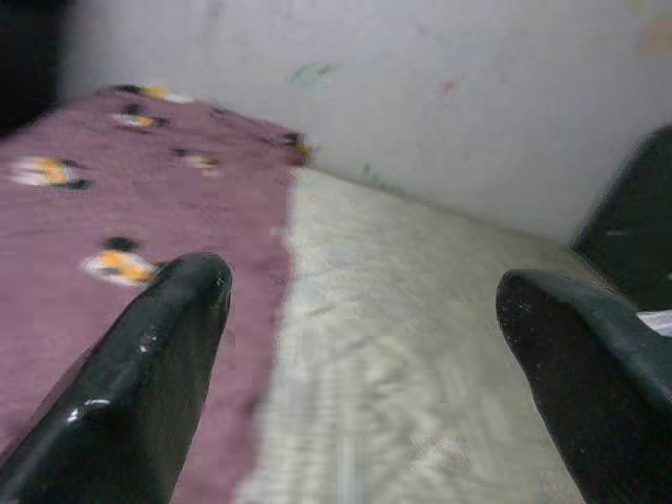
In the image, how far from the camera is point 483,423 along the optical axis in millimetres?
653

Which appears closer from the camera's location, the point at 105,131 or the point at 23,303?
the point at 23,303

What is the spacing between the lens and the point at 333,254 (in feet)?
3.081

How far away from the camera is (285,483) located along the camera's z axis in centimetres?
47.3

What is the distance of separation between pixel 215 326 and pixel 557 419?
7.0 centimetres

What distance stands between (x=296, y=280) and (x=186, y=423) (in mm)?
730

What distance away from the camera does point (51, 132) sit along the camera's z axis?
913mm

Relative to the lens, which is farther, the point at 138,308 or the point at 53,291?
the point at 53,291

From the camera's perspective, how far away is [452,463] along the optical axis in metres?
0.570

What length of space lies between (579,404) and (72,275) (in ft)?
2.226

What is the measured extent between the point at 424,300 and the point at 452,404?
0.897 feet

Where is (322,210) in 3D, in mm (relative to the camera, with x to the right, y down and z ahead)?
(-39, -102, 1114)

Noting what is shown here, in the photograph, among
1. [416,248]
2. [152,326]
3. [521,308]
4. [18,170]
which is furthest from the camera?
[416,248]

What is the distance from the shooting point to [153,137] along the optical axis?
41.10 inches

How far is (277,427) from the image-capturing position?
0.528 m

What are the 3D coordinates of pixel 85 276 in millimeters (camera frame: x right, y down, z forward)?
(-362, 39, 613)

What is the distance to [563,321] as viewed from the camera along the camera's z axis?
77 millimetres

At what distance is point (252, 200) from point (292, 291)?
297mm

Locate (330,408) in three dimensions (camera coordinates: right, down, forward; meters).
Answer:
(-0.010, 0.216, 0.581)

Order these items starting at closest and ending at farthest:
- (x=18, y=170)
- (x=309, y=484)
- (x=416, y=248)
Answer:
(x=309, y=484) < (x=18, y=170) < (x=416, y=248)

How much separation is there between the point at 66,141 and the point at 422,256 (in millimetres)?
846

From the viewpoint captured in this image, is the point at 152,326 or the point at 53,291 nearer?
the point at 152,326

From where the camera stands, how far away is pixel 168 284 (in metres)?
0.081
